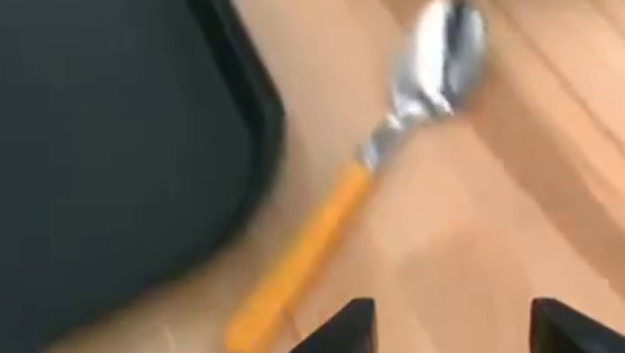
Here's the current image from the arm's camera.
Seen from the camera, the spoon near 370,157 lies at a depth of 28 centimetres.
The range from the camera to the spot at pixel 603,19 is 29 centimetres.
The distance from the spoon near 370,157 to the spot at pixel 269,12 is 11 centimetres.
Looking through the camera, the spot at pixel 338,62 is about 31 centimetres away.
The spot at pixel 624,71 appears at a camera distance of 27 centimetres.
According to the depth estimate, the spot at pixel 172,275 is 27 centimetres from the camera.
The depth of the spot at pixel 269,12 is 34 centimetres.
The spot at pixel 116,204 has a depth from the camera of 30 centimetres.
